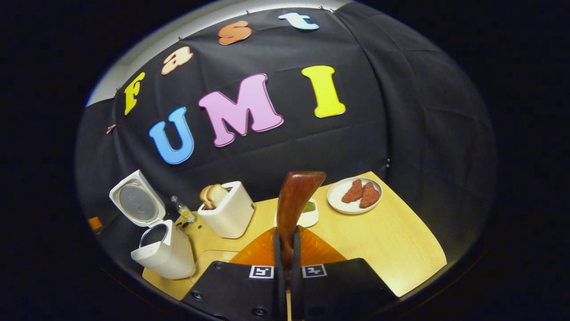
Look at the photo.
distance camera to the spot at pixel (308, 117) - 24 inches
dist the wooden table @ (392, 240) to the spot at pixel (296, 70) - 32 inches
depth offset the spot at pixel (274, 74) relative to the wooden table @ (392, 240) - 12 inches
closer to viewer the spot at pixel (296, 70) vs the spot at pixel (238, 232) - The spot at pixel (238, 232)
